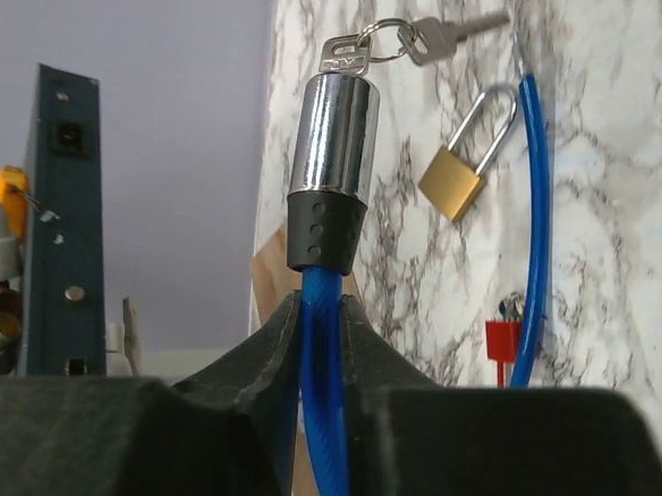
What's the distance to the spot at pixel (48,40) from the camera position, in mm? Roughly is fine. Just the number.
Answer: 564
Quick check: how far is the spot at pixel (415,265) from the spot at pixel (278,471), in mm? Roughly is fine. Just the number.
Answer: 362
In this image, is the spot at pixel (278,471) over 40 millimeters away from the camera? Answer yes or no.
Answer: Yes.
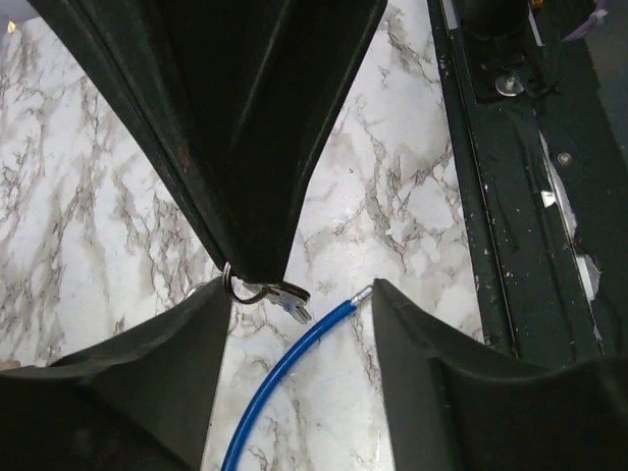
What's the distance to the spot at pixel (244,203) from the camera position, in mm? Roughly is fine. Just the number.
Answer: 92
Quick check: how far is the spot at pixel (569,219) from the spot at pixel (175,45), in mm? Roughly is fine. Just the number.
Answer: 381
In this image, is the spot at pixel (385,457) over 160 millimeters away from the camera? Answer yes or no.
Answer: Yes.
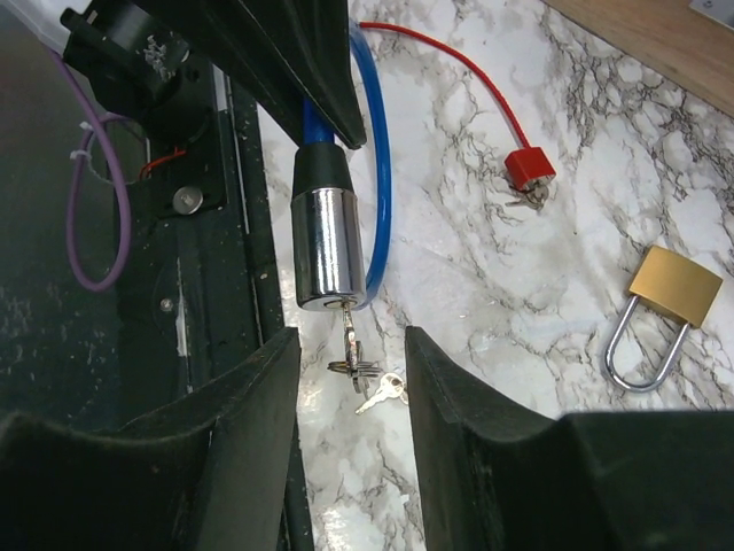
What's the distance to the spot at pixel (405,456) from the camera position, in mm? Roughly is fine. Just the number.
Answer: 343
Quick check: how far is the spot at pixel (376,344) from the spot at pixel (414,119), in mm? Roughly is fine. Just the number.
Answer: 218
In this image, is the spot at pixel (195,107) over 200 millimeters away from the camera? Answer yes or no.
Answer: Yes.
